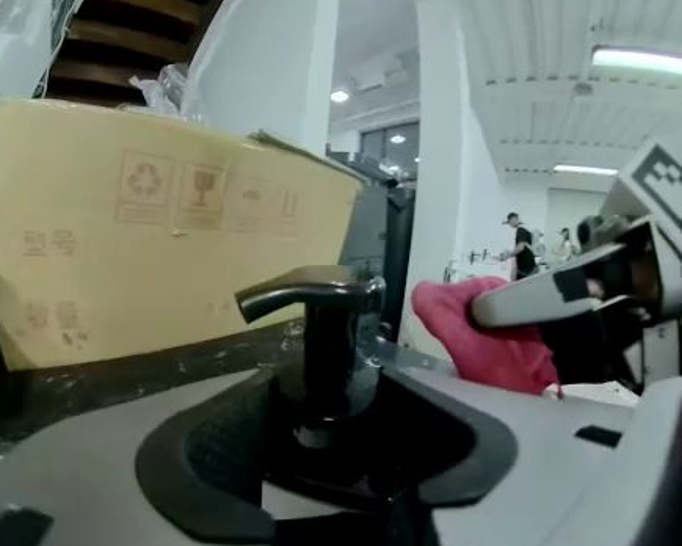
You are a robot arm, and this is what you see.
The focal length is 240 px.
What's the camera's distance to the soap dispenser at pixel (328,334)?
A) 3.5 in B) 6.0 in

A

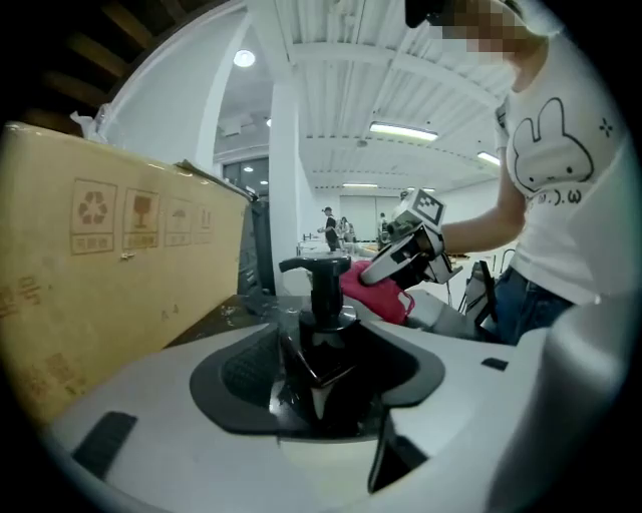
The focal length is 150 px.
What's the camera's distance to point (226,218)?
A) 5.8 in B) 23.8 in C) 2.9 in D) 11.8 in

D

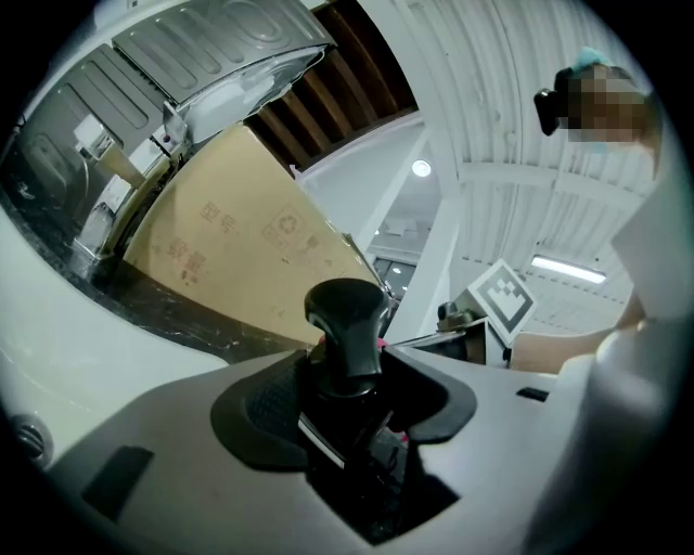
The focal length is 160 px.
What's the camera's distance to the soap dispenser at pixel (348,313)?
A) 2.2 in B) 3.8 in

B

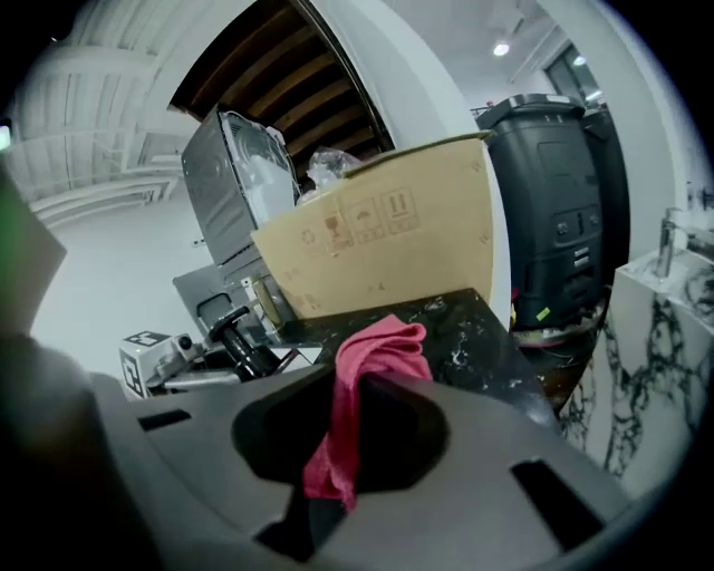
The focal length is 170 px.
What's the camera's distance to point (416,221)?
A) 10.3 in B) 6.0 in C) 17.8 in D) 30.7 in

A

